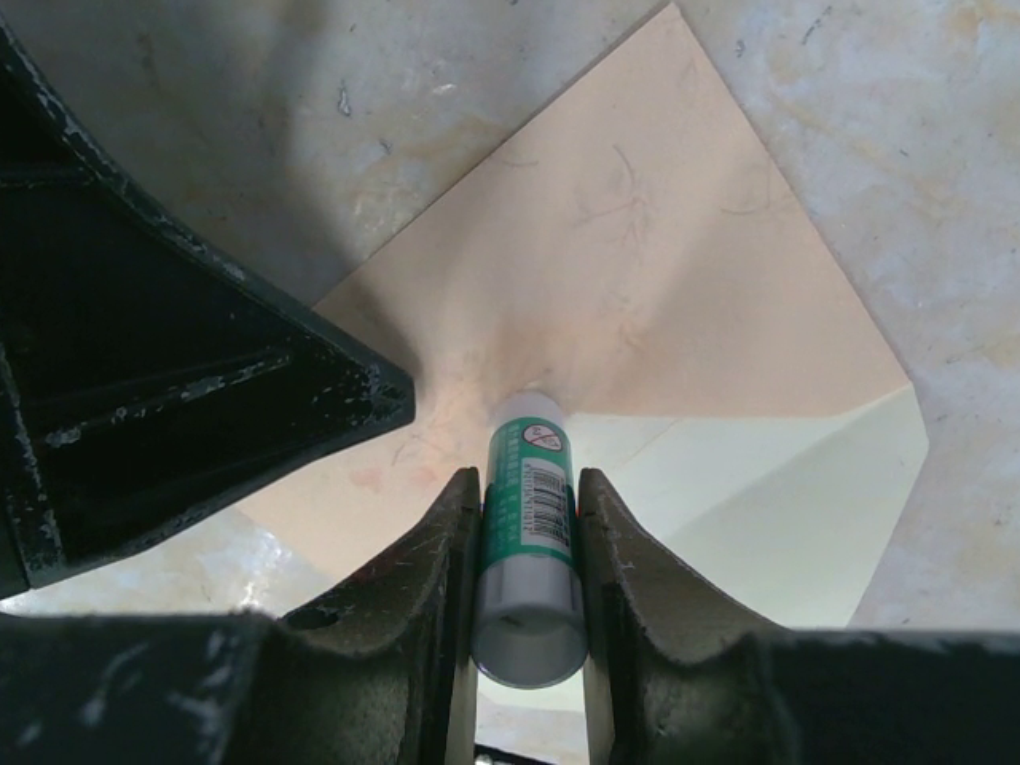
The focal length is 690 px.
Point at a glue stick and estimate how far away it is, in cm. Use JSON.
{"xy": [526, 609], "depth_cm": 8.5}
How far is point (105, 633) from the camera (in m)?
0.033
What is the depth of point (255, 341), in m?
0.132
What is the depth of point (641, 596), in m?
0.081
